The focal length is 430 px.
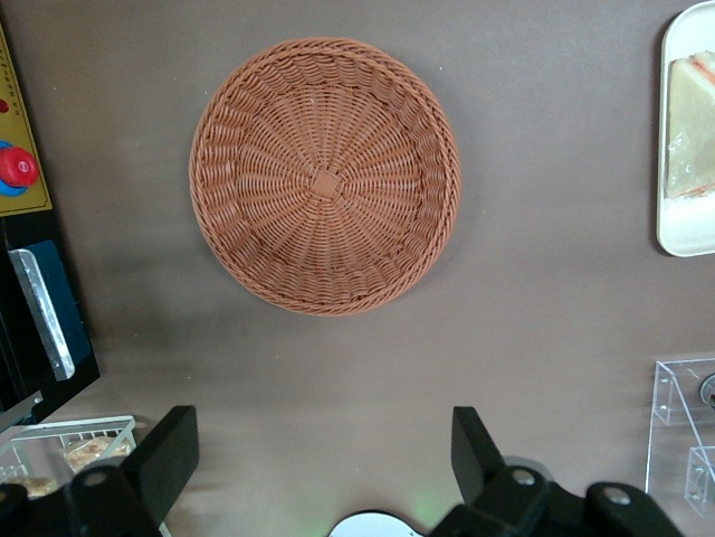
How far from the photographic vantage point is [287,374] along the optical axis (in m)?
0.598

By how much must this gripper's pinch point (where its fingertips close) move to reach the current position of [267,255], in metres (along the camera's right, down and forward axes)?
(-0.102, -0.075, 0.369)

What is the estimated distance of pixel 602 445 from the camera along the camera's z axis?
60.2 cm

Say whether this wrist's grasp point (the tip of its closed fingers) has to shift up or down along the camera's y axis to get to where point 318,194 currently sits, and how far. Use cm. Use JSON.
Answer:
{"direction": "up", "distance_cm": 14.6}

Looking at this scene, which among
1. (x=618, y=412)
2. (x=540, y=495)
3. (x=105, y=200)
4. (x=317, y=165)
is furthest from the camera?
(x=618, y=412)

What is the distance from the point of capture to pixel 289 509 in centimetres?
67.0

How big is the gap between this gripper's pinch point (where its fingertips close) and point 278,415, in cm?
49.1

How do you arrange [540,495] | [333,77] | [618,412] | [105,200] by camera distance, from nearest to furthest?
[540,495] → [333,77] → [105,200] → [618,412]

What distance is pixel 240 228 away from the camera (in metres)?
0.521

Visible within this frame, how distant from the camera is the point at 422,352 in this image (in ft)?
1.888

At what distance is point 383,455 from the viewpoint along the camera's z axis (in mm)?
629

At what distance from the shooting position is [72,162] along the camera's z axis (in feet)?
1.723

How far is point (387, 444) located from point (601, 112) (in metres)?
0.503

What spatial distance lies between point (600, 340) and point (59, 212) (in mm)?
709

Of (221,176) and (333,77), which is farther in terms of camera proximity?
(221,176)

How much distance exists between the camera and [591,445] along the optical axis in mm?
603

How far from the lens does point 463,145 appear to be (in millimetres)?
493

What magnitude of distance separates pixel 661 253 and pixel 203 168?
0.544 metres

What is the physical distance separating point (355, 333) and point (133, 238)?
1.018 feet

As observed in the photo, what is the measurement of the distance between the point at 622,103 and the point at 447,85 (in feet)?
0.632

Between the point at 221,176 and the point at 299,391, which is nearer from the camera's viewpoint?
the point at 221,176

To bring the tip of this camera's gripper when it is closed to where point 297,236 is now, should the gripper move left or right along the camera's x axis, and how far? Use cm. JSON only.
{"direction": "left", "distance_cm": 6.4}

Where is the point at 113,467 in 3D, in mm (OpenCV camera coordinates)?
(-66, 52, 116)

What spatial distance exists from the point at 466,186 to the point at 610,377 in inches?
12.71

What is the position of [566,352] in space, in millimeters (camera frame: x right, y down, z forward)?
(269, 102, 563)

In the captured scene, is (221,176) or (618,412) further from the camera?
(618,412)

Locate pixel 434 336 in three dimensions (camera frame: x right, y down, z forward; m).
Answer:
(0.096, 0.081, 0.567)
